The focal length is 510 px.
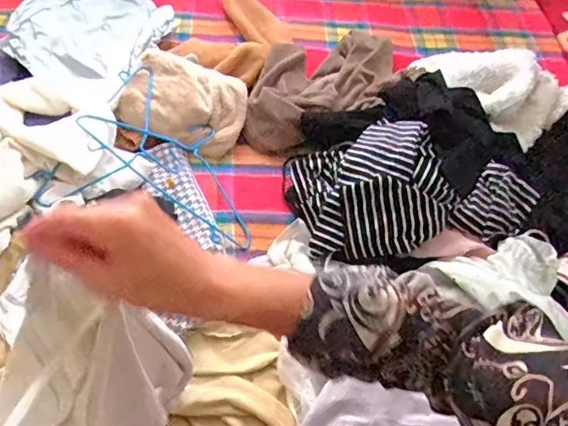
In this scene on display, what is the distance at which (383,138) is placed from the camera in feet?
3.662

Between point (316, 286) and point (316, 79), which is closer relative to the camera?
point (316, 286)

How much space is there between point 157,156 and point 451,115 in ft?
2.284

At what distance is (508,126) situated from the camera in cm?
126.7

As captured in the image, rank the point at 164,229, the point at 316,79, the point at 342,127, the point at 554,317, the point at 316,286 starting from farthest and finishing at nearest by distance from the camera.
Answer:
the point at 316,79 > the point at 342,127 > the point at 554,317 > the point at 316,286 > the point at 164,229

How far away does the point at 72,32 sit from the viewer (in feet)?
4.276

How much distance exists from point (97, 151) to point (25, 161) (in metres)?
0.137

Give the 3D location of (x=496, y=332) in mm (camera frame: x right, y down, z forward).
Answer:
(153, 86, 378)

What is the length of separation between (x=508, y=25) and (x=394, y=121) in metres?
0.955

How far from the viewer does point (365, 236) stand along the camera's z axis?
1027 mm

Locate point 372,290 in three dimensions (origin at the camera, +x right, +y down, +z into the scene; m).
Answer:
(0.069, 0.061, 0.405)

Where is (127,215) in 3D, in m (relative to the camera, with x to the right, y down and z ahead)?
(-0.103, 0.001, 0.334)

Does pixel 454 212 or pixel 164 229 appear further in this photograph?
pixel 454 212

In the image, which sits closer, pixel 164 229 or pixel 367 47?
pixel 164 229

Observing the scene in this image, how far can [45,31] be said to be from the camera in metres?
1.270

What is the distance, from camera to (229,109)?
47.33 inches

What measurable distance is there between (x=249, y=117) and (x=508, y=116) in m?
0.622

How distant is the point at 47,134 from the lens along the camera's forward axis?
3.313ft

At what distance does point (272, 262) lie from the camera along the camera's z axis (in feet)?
3.516

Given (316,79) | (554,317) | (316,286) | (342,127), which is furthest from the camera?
(316,79)

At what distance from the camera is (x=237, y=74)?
129.6 cm

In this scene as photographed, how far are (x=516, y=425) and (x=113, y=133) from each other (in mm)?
951

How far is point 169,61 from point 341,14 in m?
0.677
